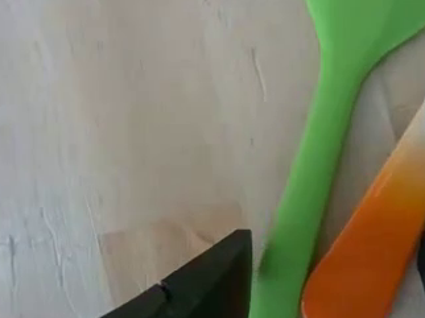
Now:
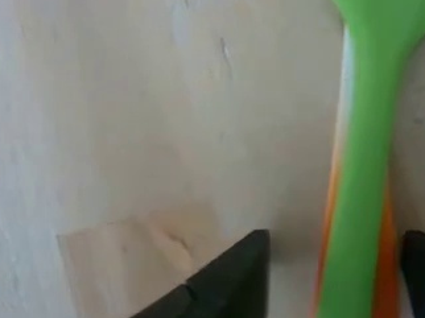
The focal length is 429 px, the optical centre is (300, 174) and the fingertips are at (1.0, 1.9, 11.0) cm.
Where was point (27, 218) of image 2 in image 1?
[71, 216]
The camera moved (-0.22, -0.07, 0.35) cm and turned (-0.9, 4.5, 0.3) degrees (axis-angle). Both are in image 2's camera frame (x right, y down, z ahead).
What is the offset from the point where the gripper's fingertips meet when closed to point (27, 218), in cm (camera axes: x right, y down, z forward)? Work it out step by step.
In image 1: (71, 216)
Lens distortion: small
Corrected for the turn = (71, 216) rotated by (0.9, -4.5, -0.3) degrees = (26, 212)
Disparity in y = 212 - 218 = -6 px, too small to triangulate
Depth ≈ 10.6 cm
Right of the camera = (x - centre x) * depth / focal length = (27 - 300) * 10.6 / 429 = -6.7 cm
Down from the camera = (y - centre y) * depth / focal length = (218 - 174) * 10.6 / 429 = 1.1 cm
From the fingertips = (right, down, depth) - fingertips = (-6.7, 1.1, 10.6) - (1.0, 1.9, 11.0) = (-7.7, -0.8, -0.4) cm
If I closed now, would that point be between the fingertips? no
